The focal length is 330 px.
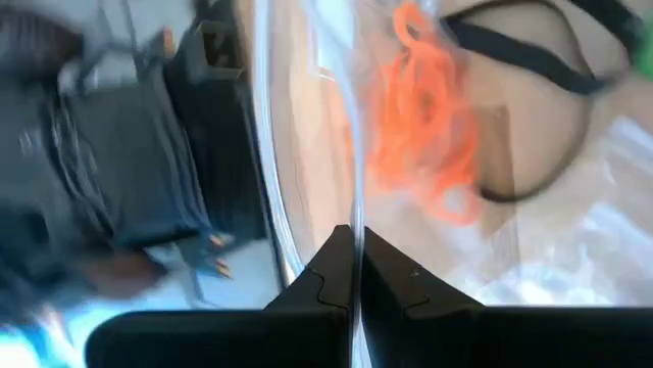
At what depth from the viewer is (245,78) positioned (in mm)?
335

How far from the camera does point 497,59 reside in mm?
194

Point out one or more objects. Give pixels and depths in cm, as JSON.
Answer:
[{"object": "zip bag", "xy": [338, 122], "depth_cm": 28.0}]

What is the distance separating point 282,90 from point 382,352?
0.893ft

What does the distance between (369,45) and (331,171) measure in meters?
0.110

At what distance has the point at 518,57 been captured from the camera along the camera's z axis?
18.7 cm

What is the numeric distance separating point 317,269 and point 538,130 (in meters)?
0.180

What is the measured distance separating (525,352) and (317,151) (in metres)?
0.272

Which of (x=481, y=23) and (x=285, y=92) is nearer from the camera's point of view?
(x=481, y=23)

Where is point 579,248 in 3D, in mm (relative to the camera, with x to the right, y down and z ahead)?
(150, 38, 193)

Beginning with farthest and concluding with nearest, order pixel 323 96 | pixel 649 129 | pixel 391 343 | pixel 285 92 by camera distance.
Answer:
pixel 285 92 → pixel 323 96 → pixel 649 129 → pixel 391 343

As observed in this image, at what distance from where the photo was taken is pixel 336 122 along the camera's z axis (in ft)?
0.924

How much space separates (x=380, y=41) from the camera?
0.776ft

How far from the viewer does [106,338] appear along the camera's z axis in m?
0.035

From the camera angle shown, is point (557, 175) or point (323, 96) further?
point (323, 96)

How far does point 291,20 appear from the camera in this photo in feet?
0.919

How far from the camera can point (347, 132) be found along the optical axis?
276mm

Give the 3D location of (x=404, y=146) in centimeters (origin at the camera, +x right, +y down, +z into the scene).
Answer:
(5.9, -2.7, 24.6)
